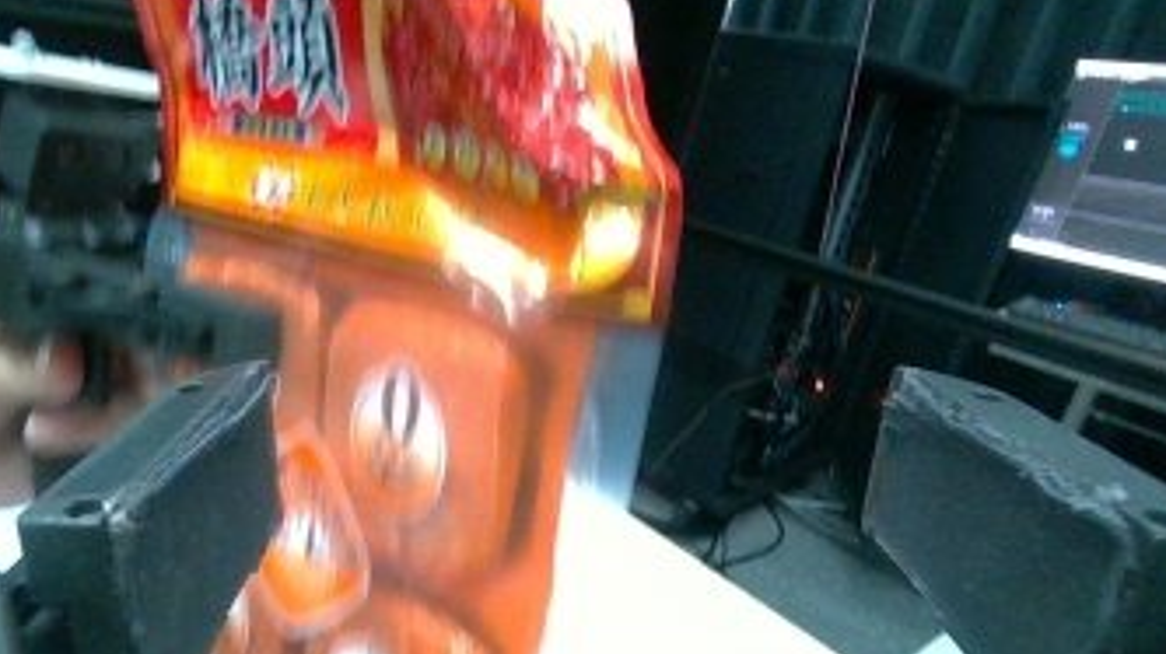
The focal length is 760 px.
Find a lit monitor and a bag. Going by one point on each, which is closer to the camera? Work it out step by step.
Lit monitor: pixel (1153, 180), depth: about 132.1 cm
Bag: pixel (421, 306), depth: about 18.6 cm
Compare the depths: 18.6 < 132.1
Closer: bag
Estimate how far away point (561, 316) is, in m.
0.171
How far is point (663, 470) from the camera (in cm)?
181.6
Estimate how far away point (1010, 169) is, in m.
1.518
